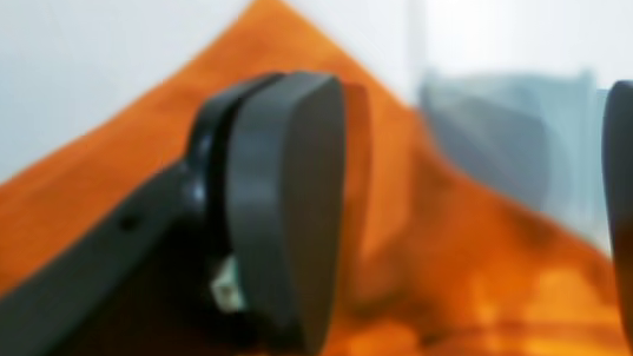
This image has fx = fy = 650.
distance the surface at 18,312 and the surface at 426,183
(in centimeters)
8.3 centimeters

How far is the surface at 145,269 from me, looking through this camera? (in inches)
3.1 inches

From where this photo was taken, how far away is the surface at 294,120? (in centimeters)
9.1 centimeters

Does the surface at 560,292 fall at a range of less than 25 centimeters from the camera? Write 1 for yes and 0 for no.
1

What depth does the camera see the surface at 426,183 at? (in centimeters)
13.5 centimeters

